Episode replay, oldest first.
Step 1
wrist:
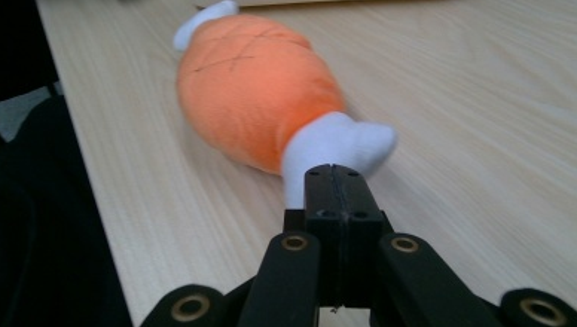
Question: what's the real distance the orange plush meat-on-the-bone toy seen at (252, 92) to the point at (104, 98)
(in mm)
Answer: ~154 mm

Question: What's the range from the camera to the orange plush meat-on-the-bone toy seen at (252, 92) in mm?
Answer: The depth is 141 mm.

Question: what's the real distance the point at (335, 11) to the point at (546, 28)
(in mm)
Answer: Straight line: 145 mm.

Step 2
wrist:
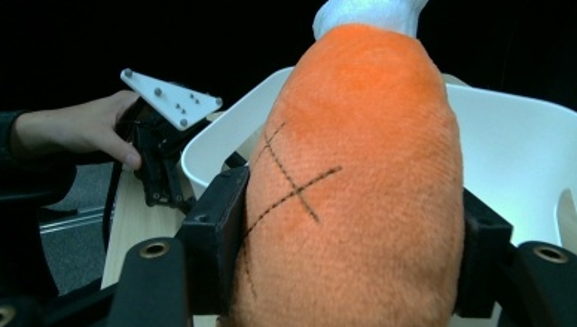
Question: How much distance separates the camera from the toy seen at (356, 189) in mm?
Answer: It's 65 mm away.

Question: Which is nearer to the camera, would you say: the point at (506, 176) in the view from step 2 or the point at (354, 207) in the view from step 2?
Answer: Pretty sure it's the point at (354, 207) in the view from step 2.

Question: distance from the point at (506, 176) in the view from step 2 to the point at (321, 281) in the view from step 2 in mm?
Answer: Straight line: 295 mm.

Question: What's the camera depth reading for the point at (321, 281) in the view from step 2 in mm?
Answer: Maybe 61 mm.

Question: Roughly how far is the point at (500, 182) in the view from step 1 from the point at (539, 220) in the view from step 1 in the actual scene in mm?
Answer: Best guess: 23 mm.

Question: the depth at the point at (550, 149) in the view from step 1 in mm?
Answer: 157 mm from the camera.

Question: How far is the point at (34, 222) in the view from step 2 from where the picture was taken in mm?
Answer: 440 mm from the camera.

